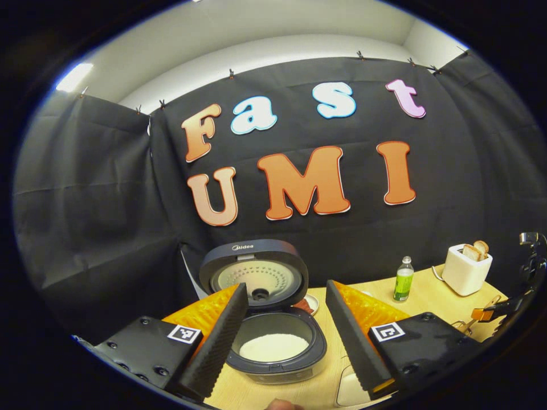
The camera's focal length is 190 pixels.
Question: does the dark round rice cooker at (277, 341) exceed 8 inches in distance from the camera
Answer: Yes.

Question: I need to know if pixel (344, 155) is closer than 21 inches to the camera.
Answer: No.

Question: From the camera's point of view, which is nearer: pixel (261, 267) or pixel (194, 259)? Tell me briefly.
Answer: Pixel (261, 267).

Question: What distance separates pixel (271, 241) from the camera? Tell me briefly.
Answer: 13.2 inches, roughly.

Question: Guess how far pixel (382, 119) is from the lens. Tell me briefly.
Answer: Looks like 24.1 inches.

Question: How far does pixel (401, 250) lie from the point of view of this shot? Answer in a sentence.
Answer: It's 25.1 inches away.

Question: Estimate the real-world distance between pixel (344, 155) and the dark round rice cooker at (277, 341). Tell me briefly.
Answer: Roughly 30.8 inches.

